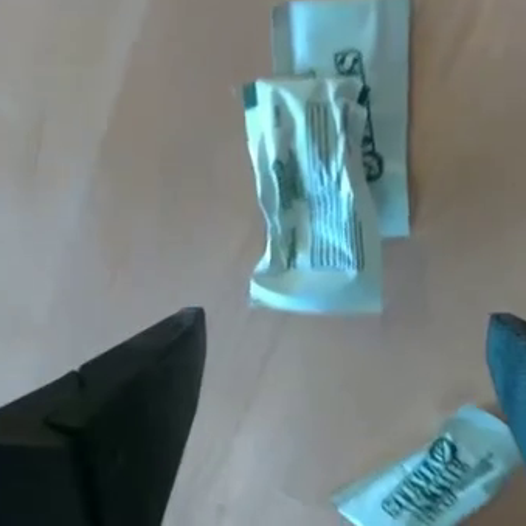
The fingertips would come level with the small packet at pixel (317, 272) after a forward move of 0.029 meters.
